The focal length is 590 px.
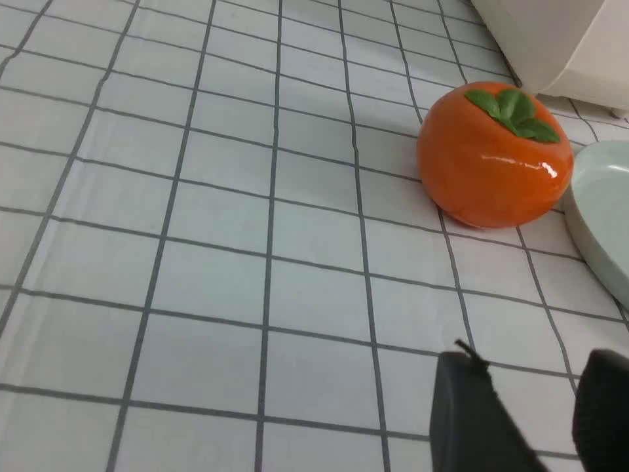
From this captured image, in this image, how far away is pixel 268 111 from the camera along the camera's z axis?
34.5cm

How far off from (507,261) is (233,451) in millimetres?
181

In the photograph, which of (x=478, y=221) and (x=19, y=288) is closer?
(x=19, y=288)

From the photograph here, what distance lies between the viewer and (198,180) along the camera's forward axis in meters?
0.28

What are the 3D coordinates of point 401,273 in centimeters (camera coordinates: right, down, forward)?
(4.1, 1.8, 28.1)

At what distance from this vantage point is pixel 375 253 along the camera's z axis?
0.939ft

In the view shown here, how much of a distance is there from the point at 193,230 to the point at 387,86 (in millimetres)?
203

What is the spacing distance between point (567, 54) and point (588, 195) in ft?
0.33

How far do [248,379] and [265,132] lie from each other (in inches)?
6.14

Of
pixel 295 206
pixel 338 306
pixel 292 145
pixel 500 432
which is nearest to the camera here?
pixel 500 432

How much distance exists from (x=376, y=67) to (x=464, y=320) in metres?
0.22

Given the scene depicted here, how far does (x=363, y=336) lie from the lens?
0.25m

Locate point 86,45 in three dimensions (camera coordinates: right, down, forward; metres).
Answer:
(-0.130, -0.108, 0.337)

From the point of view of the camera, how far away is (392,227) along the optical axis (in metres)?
0.30

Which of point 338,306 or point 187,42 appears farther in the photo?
point 187,42

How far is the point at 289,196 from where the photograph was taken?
0.974 feet

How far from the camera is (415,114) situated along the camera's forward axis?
390 millimetres

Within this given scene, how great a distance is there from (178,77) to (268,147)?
0.237 feet

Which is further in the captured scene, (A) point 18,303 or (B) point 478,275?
(B) point 478,275

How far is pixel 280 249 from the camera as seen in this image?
27.0 cm

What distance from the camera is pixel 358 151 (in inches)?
13.47

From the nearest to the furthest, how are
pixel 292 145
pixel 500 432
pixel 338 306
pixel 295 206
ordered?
pixel 500 432
pixel 338 306
pixel 295 206
pixel 292 145

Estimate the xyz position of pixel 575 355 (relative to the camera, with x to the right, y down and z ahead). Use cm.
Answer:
(12.1, 5.6, 27.8)
